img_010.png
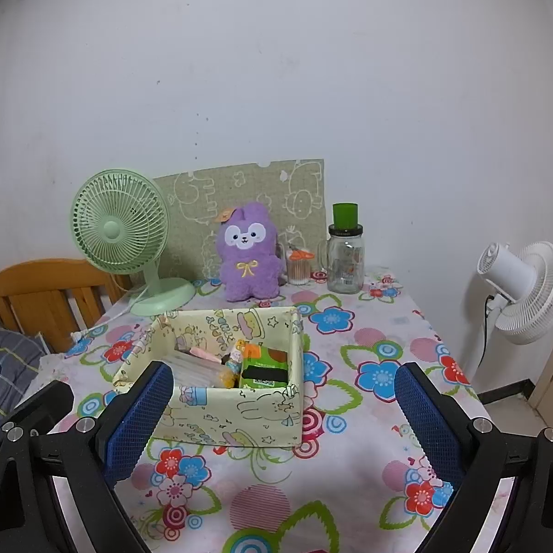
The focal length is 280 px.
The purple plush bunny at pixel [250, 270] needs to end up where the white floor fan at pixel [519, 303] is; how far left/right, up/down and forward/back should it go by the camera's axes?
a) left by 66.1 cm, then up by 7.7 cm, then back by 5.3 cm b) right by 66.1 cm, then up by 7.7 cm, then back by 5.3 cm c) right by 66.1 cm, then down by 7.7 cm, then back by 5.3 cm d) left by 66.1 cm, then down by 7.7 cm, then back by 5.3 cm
c
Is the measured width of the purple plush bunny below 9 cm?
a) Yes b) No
b
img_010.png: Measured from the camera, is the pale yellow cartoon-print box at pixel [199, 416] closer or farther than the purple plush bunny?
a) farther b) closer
b
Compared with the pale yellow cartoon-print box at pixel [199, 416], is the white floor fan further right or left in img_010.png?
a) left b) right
b
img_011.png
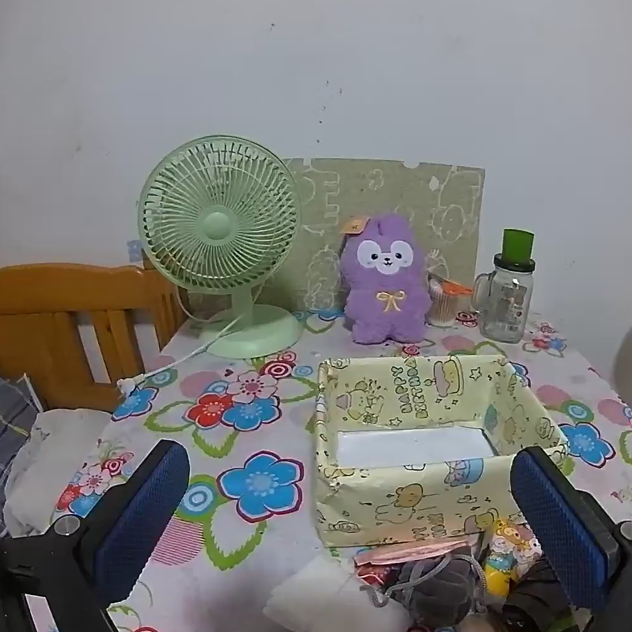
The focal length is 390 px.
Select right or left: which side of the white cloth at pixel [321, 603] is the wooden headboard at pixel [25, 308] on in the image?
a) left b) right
a
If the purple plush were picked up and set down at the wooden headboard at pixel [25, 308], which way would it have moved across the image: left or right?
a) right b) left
b
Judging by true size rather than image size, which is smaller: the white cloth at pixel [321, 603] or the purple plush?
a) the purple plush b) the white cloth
b
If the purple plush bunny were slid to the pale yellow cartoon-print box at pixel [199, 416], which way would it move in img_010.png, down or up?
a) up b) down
b
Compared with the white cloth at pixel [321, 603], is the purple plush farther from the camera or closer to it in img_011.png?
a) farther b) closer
a
